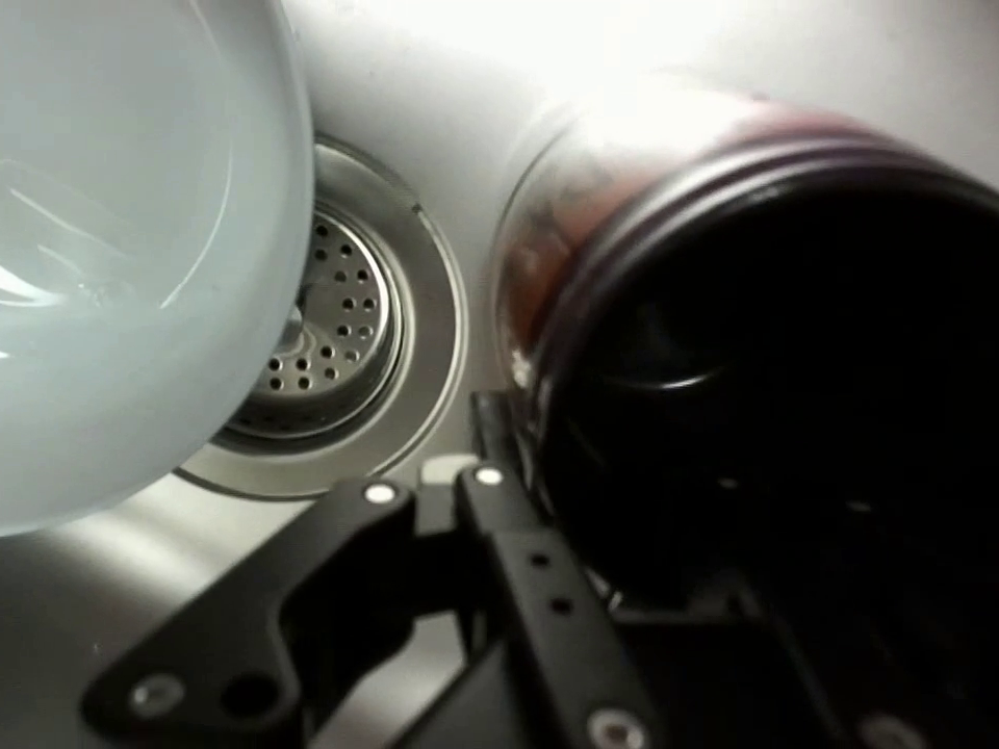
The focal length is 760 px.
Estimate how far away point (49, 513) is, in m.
0.187
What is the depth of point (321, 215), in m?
0.230
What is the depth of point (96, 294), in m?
0.233
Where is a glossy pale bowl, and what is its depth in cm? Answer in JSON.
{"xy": [26, 159], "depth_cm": 21.9}
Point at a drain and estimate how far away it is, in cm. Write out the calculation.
Location: (332, 362)
Endpoints: (293, 438), (374, 242)
Apparent span = √((374 − 293)² + (438 − 242)²) = 212 px
Real span ≈ 7.0 cm
Distance from the camera = focal length × real span / apparent span = 760 × 7.0 / 212 = 25.1 cm
